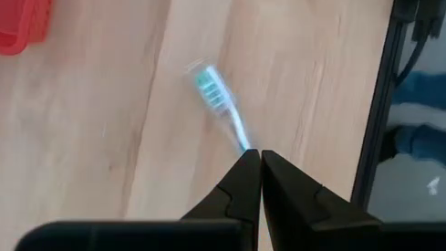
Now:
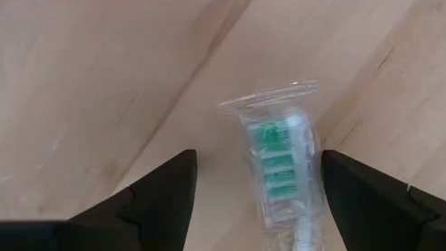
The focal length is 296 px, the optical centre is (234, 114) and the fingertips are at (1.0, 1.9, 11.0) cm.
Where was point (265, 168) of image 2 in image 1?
[206, 93]
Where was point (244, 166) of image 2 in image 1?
[194, 104]
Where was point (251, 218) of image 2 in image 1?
[207, 129]
